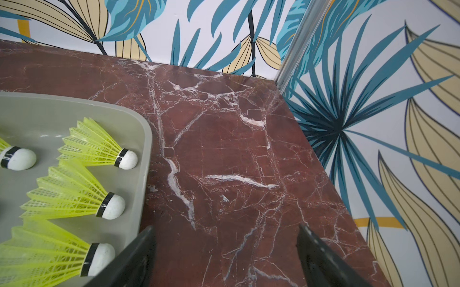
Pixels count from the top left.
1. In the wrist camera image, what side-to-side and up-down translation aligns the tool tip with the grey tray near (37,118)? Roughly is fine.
26 cm to the left / 2 cm up
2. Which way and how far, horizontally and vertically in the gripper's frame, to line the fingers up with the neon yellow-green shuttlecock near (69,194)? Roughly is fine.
16 cm to the left / 3 cm down
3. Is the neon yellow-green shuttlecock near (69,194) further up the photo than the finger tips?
yes
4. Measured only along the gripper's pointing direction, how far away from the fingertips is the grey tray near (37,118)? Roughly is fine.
15 cm
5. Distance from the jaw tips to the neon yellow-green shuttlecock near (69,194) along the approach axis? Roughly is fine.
6 cm
